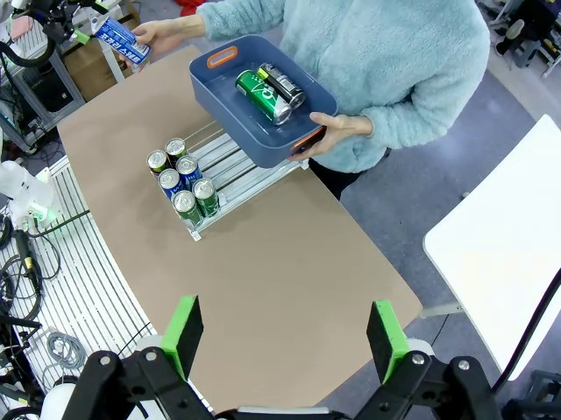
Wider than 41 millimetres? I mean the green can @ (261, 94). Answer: Yes
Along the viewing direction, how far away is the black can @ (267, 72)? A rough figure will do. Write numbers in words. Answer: Six hundred fifteen millimetres
